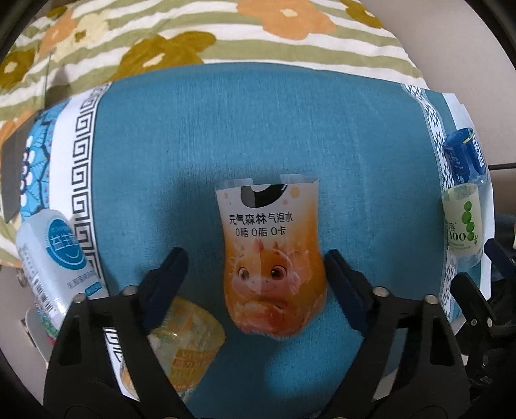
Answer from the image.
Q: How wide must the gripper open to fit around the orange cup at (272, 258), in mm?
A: For the orange cup at (272, 258), the width is 49 mm.
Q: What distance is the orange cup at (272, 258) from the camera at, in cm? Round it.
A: Relative to the camera, the orange cup at (272, 258) sits at a depth of 9 cm.
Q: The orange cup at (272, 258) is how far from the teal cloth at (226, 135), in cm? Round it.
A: The orange cup at (272, 258) lies at a distance from the teal cloth at (226, 135) of about 10 cm.
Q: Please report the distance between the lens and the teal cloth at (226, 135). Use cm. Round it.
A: Relative to the camera, the teal cloth at (226, 135) sits at a depth of 14 cm.
